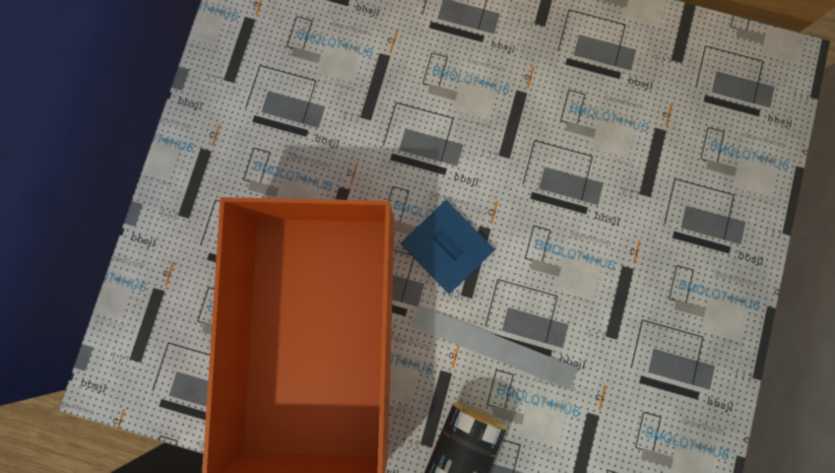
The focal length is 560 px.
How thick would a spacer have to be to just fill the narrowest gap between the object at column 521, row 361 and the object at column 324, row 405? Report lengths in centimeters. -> 2.7
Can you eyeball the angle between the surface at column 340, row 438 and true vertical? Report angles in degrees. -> 90
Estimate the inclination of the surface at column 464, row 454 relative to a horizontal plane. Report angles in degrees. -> 9
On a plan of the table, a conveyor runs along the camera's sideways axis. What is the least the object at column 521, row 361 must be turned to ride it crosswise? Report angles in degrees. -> 70
